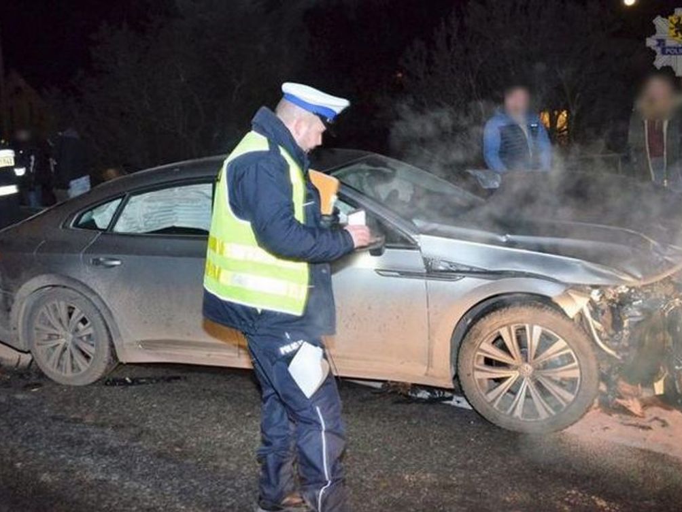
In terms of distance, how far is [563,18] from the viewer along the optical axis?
16570 mm

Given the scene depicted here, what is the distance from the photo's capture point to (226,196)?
342 centimetres

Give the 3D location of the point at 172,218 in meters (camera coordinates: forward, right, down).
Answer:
(5.42, -1.01, -0.22)

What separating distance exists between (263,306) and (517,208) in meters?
2.68

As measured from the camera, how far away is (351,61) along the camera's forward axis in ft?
98.7

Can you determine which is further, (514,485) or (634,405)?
(634,405)

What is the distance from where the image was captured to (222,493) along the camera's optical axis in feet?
13.4

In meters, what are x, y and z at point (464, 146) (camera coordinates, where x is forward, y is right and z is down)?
(15.57, 2.13, -1.89)

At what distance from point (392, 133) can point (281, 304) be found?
1834 cm

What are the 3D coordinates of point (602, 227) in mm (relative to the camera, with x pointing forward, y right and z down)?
(5253, 1511, -163)

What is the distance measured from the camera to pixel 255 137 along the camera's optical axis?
337 centimetres

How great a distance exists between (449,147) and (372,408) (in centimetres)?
1120

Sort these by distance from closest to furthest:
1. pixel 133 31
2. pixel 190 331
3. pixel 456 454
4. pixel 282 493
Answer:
pixel 282 493
pixel 456 454
pixel 190 331
pixel 133 31

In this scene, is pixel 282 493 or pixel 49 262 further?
pixel 49 262

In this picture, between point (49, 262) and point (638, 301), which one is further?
point (49, 262)

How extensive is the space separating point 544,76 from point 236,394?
41.0ft

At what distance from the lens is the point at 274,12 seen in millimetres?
25437

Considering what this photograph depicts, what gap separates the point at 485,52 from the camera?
55.6ft

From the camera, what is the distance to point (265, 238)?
10.7ft

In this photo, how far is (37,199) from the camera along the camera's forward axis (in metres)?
14.3

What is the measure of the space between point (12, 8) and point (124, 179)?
43148 mm

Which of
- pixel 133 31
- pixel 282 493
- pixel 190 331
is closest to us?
pixel 282 493

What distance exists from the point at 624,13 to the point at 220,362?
17.3 meters
